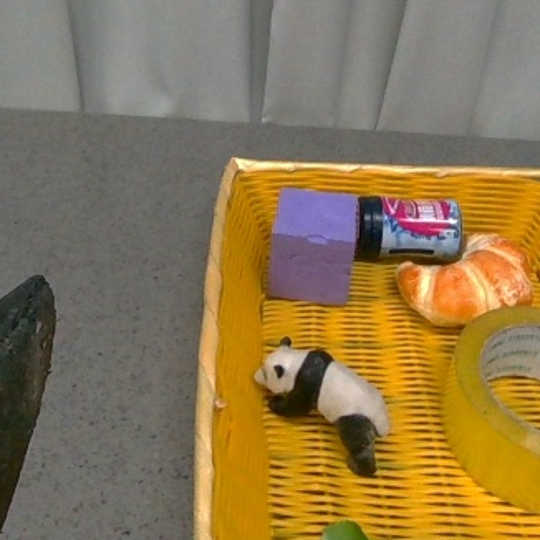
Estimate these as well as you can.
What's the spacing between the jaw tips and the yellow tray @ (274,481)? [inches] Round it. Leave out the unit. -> 12
